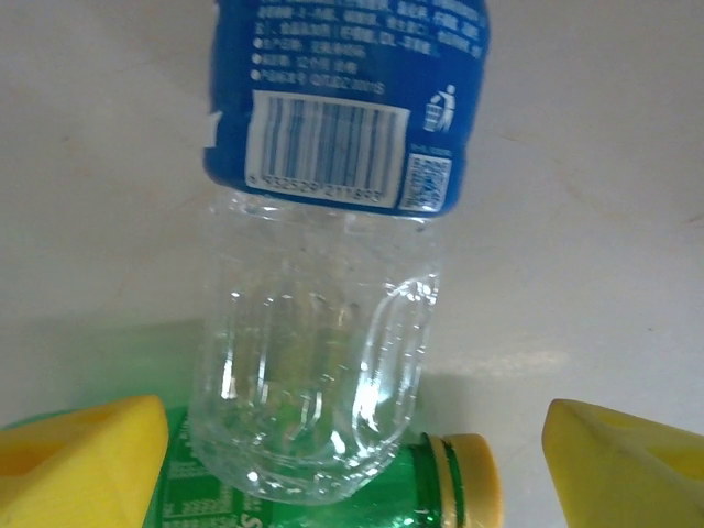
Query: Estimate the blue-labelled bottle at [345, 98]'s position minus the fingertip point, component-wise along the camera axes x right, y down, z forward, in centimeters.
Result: (-0.2, -6.3, -1.7)
